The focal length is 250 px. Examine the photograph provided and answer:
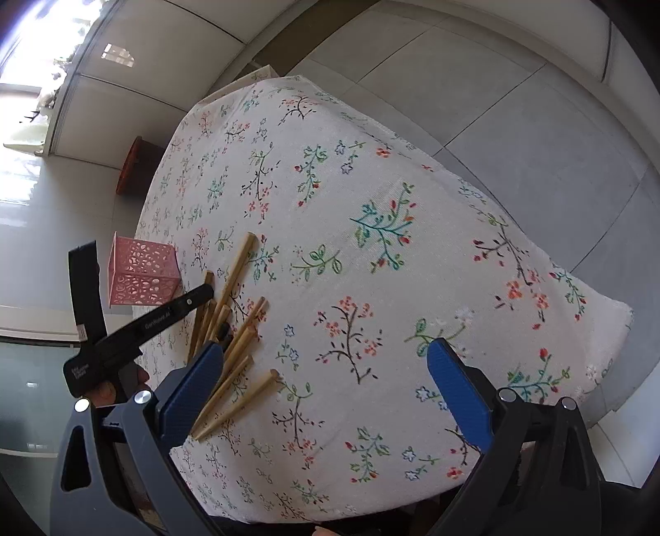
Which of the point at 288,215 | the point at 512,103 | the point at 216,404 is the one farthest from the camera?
the point at 512,103

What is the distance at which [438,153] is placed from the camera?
0.382 meters

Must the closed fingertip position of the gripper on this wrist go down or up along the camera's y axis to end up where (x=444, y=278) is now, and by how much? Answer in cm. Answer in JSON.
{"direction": "up", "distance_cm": 3.3}

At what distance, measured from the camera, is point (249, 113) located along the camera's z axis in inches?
10.27

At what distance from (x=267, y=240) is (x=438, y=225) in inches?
5.50

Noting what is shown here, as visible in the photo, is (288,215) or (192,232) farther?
(192,232)

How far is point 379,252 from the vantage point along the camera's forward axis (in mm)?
154

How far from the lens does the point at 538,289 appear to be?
0.102 metres

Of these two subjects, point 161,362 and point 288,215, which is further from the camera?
point 161,362

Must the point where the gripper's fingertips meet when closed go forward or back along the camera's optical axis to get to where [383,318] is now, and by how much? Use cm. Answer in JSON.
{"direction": "forward", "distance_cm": 2.0}

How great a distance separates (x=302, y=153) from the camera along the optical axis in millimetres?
200

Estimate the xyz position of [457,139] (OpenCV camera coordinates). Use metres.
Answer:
(0.233, -0.236, 0.362)

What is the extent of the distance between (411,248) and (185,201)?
1.104 ft

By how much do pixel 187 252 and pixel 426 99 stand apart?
511 mm

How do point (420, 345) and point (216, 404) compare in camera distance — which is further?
point (216, 404)

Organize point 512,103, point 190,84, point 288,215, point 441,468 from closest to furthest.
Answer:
point 441,468 < point 288,215 < point 512,103 < point 190,84

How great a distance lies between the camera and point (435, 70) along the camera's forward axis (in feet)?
1.242

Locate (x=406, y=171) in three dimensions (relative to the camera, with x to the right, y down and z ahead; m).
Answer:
(0.052, -0.065, 0.148)

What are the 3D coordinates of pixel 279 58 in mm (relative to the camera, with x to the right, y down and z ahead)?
(-172, -809, 693)

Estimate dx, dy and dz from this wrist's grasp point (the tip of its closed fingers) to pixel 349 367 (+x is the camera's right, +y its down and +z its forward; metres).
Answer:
(0.015, 0.026, 0.030)

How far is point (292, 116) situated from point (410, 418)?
0.268 m

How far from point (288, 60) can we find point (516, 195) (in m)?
0.841

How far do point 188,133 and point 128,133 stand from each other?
842 millimetres

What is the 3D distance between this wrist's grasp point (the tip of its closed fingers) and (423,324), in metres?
0.055

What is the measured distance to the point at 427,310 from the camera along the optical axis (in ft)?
0.440

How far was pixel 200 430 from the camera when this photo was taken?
272 mm

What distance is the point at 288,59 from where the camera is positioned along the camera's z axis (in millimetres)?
660
